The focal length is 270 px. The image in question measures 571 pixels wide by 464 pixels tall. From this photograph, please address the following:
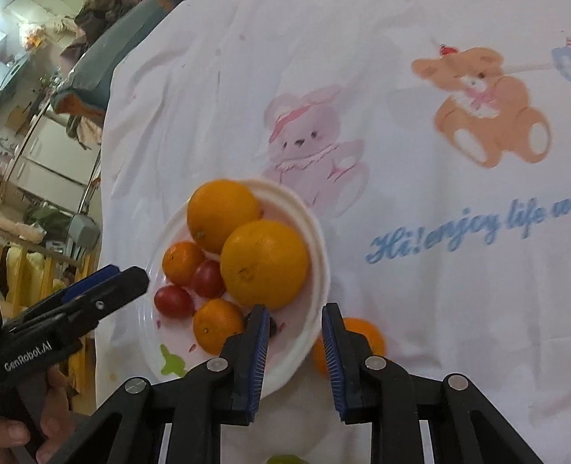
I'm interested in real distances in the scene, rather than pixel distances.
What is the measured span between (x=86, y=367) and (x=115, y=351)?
141.1 cm

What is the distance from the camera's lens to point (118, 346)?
24.5 cm

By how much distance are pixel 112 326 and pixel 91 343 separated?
55.69 inches

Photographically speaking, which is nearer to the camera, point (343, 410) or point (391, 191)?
point (343, 410)

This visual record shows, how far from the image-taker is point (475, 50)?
0.167m

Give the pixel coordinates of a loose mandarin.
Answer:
(369, 334)

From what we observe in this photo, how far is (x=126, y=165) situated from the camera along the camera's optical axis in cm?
35.3

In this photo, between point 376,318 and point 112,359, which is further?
point 112,359

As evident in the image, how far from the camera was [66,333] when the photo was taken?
0.300ft

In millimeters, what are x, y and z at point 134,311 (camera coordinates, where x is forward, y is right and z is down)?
(265, -170, 87)

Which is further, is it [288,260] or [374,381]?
[288,260]

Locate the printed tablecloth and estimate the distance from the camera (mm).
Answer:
(438,281), 144 mm

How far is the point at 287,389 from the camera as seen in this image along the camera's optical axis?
174mm

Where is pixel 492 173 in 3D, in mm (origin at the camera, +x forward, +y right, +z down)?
(143, 138, -41)

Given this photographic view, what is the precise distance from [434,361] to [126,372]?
289 mm

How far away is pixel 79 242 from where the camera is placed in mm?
1471

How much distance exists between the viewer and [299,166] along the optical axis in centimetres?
23.1

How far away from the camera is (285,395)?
17.3cm
